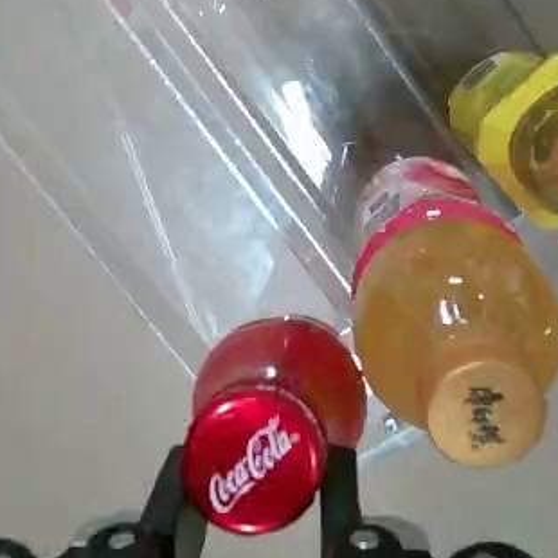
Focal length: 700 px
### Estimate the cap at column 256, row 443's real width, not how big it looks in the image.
29 millimeters wide.

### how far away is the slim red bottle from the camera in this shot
I'd say 136 millimeters.

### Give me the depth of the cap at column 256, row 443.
Close to 133 millimeters.

